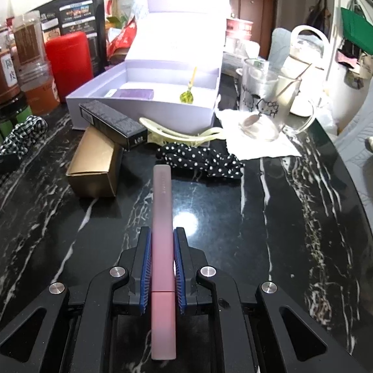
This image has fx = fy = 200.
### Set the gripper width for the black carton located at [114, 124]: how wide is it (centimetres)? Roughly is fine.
3cm

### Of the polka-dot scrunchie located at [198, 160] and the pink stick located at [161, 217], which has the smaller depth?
the pink stick

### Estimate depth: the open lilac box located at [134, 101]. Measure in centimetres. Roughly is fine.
24cm

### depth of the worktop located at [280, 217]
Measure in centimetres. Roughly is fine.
18cm

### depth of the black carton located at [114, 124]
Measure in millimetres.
201mm

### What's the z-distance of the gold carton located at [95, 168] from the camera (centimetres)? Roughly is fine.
18cm

